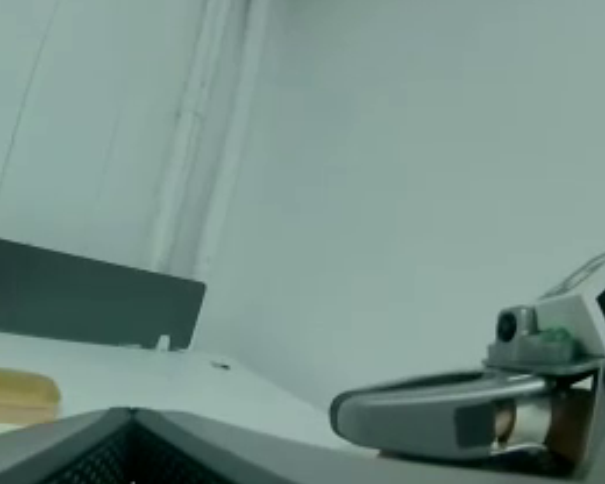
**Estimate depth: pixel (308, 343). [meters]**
1.128m

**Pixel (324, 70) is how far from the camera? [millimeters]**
1334mm

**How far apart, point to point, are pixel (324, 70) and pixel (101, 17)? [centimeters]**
83.0cm

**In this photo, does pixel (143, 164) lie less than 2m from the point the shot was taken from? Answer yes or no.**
Yes

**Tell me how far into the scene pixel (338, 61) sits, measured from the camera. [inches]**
51.6in

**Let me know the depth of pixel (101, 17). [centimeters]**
88.1cm

